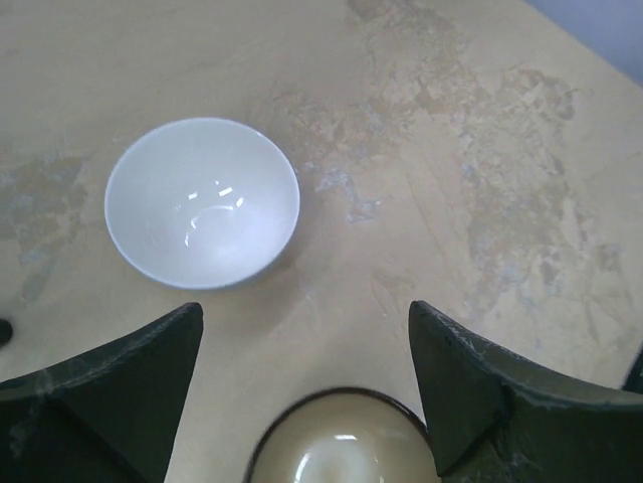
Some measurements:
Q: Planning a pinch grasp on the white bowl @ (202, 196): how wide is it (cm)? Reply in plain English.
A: The real-world width of the white bowl @ (202, 196) is close to 11.5 cm.
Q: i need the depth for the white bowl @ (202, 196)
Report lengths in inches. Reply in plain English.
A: The white bowl @ (202, 196) appears at a camera distance of 10.8 in.
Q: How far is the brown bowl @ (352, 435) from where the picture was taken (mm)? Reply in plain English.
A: The distance between the lens and the brown bowl @ (352, 435) is 264 mm.
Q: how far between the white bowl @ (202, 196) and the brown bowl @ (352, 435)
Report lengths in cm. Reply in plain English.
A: The Euclidean distance from the white bowl @ (202, 196) to the brown bowl @ (352, 435) measures 19.4 cm.
